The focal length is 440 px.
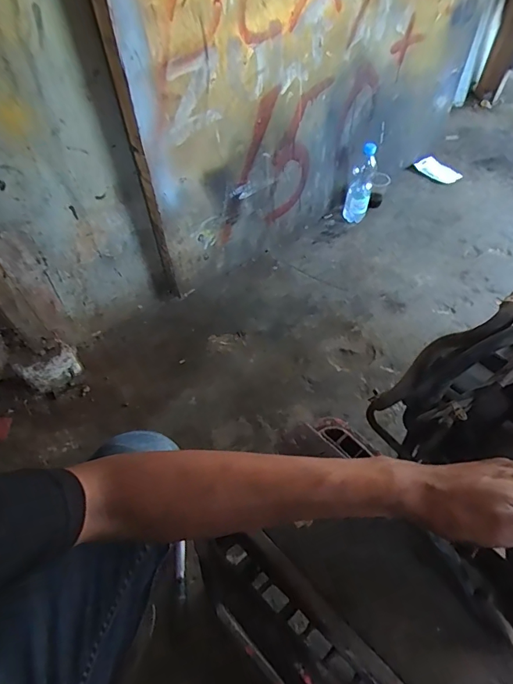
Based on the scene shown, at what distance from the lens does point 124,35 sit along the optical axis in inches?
26.44

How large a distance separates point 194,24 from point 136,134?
214 mm

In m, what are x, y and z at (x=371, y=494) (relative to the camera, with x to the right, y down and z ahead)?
(0.092, 0.123, 0.357)

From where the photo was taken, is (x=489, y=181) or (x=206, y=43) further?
(x=489, y=181)

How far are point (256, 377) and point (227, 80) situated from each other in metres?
0.623

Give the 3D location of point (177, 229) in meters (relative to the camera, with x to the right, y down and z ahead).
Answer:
(-0.182, -0.258, 1.016)

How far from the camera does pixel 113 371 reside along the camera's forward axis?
3.470 feet

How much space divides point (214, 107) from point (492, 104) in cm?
158.4

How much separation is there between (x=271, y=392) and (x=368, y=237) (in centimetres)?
66.0

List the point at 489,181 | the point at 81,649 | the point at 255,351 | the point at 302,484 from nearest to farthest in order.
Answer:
the point at 302,484 < the point at 81,649 < the point at 255,351 < the point at 489,181

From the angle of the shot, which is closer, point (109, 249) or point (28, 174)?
point (28, 174)

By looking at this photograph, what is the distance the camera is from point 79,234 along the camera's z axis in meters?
0.924

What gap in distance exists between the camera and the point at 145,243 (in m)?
1.078

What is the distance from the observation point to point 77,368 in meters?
1.027

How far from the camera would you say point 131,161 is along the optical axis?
0.910m

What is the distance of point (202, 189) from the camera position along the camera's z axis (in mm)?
974

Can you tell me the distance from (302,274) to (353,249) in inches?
7.64

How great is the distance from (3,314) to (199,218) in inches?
18.27

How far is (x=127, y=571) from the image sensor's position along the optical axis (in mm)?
444

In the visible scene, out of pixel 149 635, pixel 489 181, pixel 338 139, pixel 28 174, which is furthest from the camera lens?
pixel 489 181

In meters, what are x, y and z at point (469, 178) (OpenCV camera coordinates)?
(0.752, -0.577, 1.569)

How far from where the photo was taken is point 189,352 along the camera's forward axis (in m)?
1.109

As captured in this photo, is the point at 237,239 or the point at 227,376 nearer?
the point at 227,376
